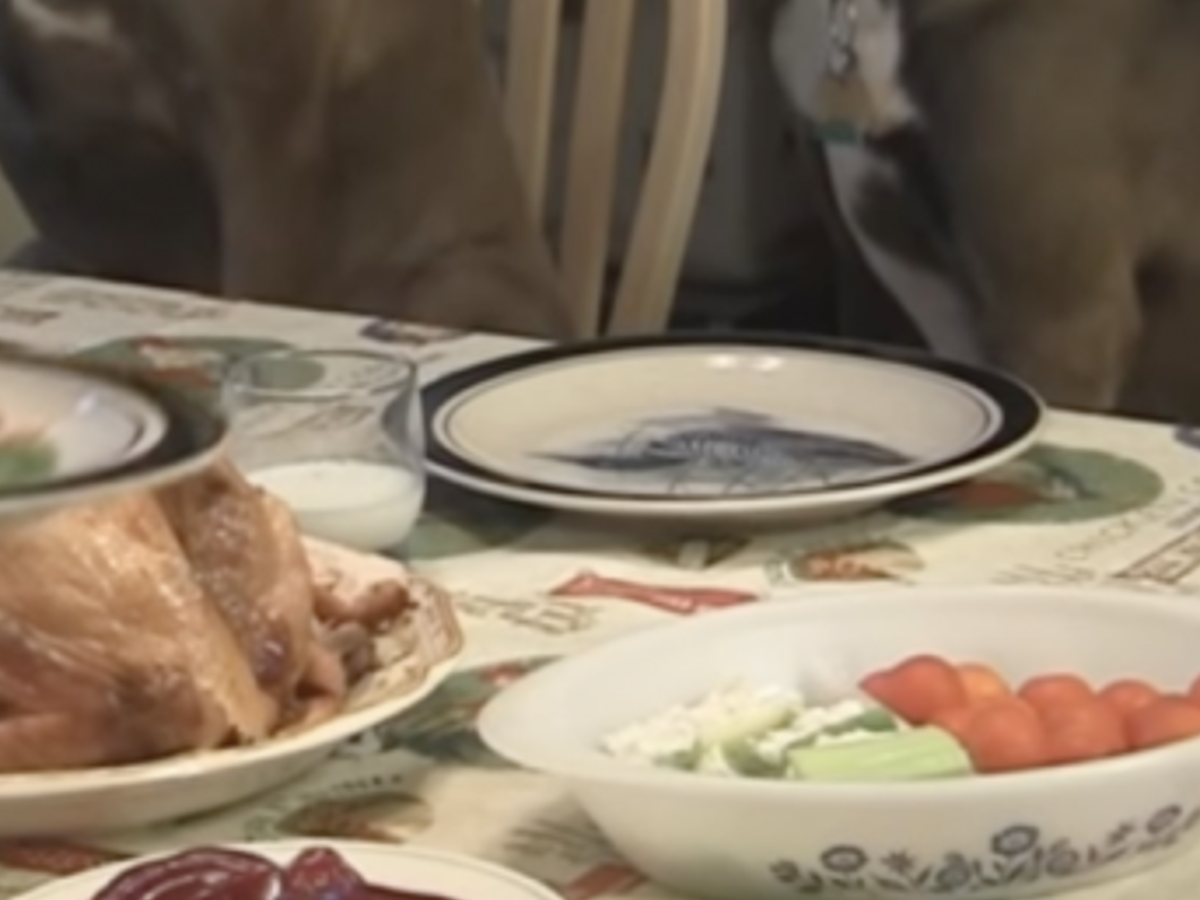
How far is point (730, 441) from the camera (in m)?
1.707
